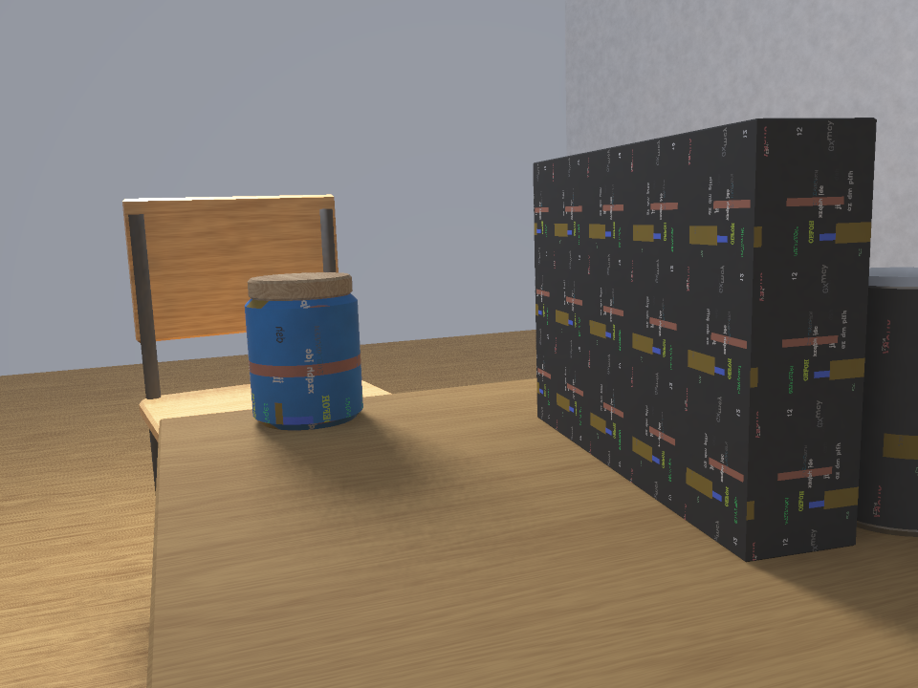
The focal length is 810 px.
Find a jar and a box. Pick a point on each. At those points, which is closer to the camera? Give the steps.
Jar: pixel (303, 350), depth ≈ 58.8 cm
Box: pixel (714, 322), depth ≈ 36.6 cm
Compare the depths: 36.6 < 58.8
Closer to the camera: box
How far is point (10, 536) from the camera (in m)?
2.121
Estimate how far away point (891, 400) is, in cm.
36.8
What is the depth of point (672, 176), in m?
0.393
